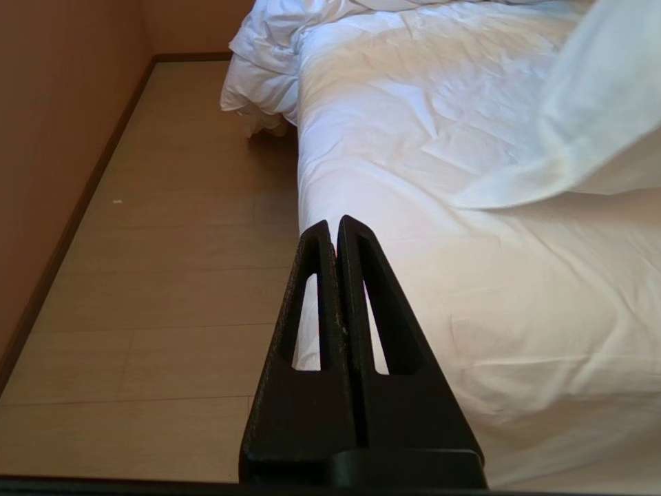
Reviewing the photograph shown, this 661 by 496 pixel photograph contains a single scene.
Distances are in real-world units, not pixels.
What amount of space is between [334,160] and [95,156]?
49.27 inches

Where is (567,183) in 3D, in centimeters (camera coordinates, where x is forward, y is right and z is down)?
(51.3, 25.9, -7.1)

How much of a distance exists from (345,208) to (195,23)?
7.148ft

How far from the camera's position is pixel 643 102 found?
45.9cm

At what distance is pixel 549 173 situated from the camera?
53.6 centimetres

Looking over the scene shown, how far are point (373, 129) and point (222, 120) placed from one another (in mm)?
1327

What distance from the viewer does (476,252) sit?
20.27 inches

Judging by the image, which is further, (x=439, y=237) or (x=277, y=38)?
(x=277, y=38)

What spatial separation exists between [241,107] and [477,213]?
3.009 feet

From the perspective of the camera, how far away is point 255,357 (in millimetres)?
1082

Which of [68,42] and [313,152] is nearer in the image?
[313,152]

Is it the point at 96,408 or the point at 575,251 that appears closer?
the point at 575,251

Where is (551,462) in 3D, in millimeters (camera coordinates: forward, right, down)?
(519, 248, 243)

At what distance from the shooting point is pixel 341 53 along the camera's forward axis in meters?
0.935

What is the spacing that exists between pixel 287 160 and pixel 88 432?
43.64 inches

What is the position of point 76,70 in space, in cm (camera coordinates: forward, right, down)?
(143.1, -85.6, -59.7)

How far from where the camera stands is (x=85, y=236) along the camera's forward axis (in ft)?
4.439

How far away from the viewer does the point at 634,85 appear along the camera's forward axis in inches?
18.47

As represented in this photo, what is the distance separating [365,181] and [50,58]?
1.209m

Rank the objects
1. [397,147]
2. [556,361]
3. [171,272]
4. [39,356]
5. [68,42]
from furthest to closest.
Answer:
1. [68,42]
2. [171,272]
3. [39,356]
4. [397,147]
5. [556,361]

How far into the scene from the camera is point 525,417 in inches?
18.29

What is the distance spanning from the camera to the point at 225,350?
3.561 ft

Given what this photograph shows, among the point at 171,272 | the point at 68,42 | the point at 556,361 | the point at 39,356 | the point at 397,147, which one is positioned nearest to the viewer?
the point at 556,361
